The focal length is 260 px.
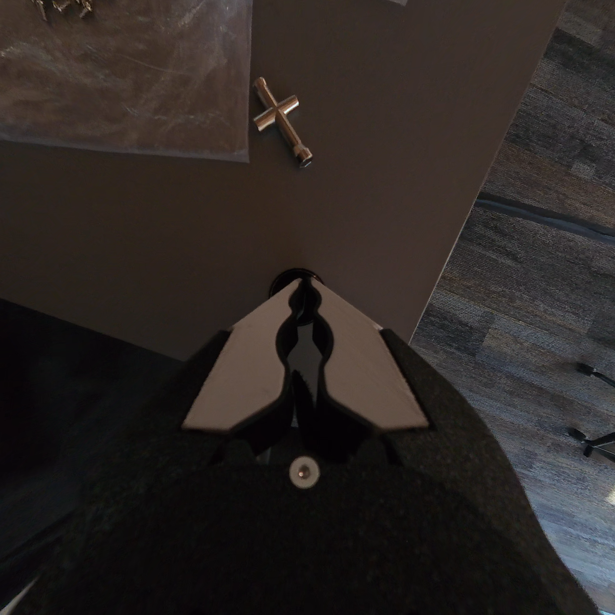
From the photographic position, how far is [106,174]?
0.476 ft

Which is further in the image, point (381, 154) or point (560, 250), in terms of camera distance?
point (560, 250)

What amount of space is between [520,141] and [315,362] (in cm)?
165.9

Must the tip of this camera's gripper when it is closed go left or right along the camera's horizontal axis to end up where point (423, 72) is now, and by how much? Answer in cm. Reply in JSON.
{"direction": "right", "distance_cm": 6.5}

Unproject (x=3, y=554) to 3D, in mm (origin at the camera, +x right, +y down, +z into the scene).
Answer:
(-228, 185, 193)

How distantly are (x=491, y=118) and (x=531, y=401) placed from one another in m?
1.813

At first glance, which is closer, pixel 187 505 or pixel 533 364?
pixel 187 505

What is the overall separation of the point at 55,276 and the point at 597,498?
2595 millimetres

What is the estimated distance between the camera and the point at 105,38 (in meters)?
0.133

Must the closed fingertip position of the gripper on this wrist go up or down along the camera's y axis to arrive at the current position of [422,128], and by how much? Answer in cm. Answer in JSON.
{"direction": "up", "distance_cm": 8.6}

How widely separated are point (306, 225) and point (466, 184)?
0.097m

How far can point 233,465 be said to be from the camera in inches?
2.09

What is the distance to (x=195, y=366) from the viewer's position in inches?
3.18

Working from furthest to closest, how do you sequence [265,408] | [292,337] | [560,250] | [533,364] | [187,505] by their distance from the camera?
[533,364]
[560,250]
[292,337]
[265,408]
[187,505]

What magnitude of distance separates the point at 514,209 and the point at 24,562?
1.763m

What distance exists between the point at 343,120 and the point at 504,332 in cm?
160.1

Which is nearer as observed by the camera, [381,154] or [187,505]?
[187,505]

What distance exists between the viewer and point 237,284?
0.515 ft

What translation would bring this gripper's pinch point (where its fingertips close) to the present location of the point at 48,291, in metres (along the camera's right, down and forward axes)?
(-0.153, 0.006, 0.001)

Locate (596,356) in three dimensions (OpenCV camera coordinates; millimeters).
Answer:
(1560, 264, 1394)

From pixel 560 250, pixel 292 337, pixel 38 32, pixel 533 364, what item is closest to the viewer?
pixel 292 337

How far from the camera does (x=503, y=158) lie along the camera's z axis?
1221 millimetres

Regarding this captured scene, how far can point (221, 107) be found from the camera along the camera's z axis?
0.140m

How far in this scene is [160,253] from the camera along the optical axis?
15.3 centimetres

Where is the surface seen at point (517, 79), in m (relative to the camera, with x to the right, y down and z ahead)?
(0.118, -0.128, 0.145)

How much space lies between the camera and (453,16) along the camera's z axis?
0.139m

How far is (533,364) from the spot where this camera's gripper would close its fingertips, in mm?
1764
